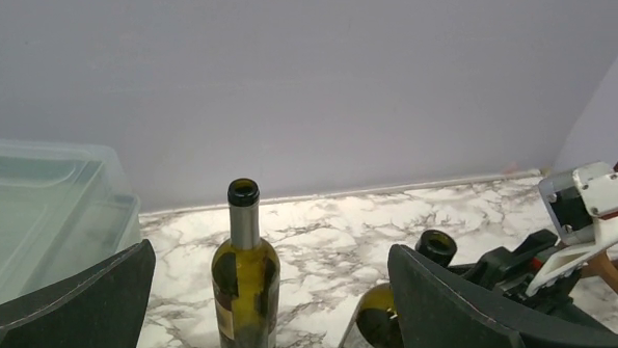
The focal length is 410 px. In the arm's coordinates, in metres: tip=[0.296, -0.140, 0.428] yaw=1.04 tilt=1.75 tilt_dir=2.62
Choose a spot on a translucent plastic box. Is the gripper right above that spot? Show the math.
Translucent plastic box: pixel (44, 210)
Spot straight below the gripper: below the image
Error right in the image ≈ -0.249 m
Error up in the image ≈ 0.235 m
Image right, in the arm's axes = (cos(yaw), sin(yaw)) = (cos(1.04), sin(1.04)) = (0.506, 0.862)
Image up, in the arm's axes = (-sin(yaw), cos(yaw)) = (-0.862, 0.506)
Move = error right × image right + error up × image up = -0.249 × (0.506, 0.862) + 0.235 × (-0.862, 0.506) = (-0.329, -0.096) m
Goal = tip + move = (0.296, -0.140) + (-0.329, -0.096) = (-0.033, -0.236) m
Length of the move = √((-0.329)² + (-0.096)²) = 0.343 m
Lined up (within 0.02 m)? 0.343 ≥ 0.02, so no
